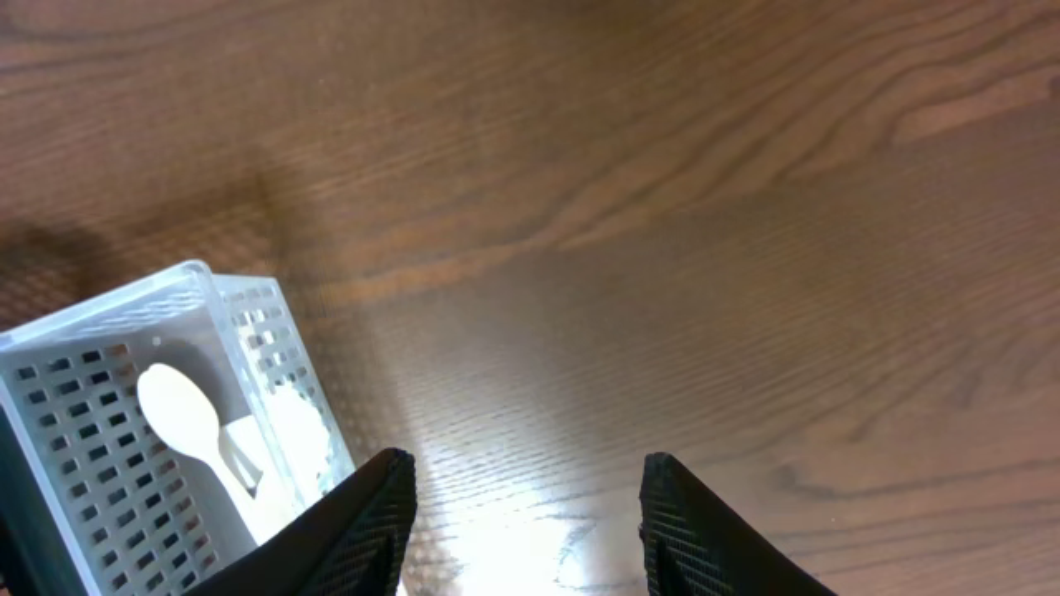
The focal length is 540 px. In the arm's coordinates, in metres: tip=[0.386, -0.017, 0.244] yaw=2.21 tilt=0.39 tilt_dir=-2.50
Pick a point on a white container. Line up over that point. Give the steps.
White container: pixel (153, 532)
Spot straight below the gripper: (526, 333)
Gap right in the image ≈ -0.220 m
Gap up in the image ≈ -0.116 m
Image right, in the arm's axes = (cos(yaw), sin(yaw)) = (cos(2.21), sin(2.21)) = (-0.597, 0.803)
Image up, in the arm's axes = (-sin(yaw), cos(yaw)) = (-0.803, -0.597)
Move = gap right × image right + gap up × image up = -0.220 × (-0.597, 0.803) + (-0.116) × (-0.803, -0.597) = (0.224, -0.107) m
New position = tip + move = (0.386, -0.017) + (0.224, -0.107) = (0.610, -0.124) m
Length of the move = √(0.224² + (-0.107)²) = 0.248 m
Lined up to begin with (within 0.02 m)? 0.248 ≥ 0.02, so no
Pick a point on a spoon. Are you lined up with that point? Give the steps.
Spoon: pixel (174, 404)
Spot straight below the gripper: (526, 333)
Gap right in the image ≈ -0.221 m
Gap up in the image ≈ -0.046 m
Image right, in the arm's axes = (cos(yaw), sin(yaw)) = (cos(2.21), sin(2.21)) = (-0.597, 0.803)
Image up, in the arm's axes = (-sin(yaw), cos(yaw)) = (-0.803, -0.597)
Move = gap right × image right + gap up × image up = -0.221 × (-0.597, 0.803) + (-0.046) × (-0.803, -0.597) = (0.169, -0.150) m
New position = tip + move = (0.386, -0.017) + (0.169, -0.150) = (0.555, -0.167) m
Length of the move = √(0.169² + (-0.150)²) = 0.226 m
Lined up (within 0.02 m)? 0.226 ≥ 0.02, so no
